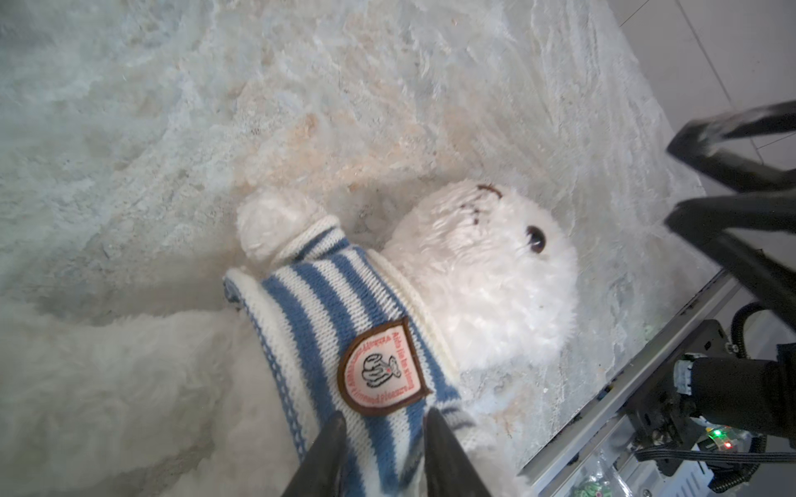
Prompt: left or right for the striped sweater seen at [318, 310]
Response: left

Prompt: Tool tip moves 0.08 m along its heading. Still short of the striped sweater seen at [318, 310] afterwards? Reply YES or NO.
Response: NO

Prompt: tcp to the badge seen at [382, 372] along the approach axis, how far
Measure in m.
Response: roughly 0.022 m

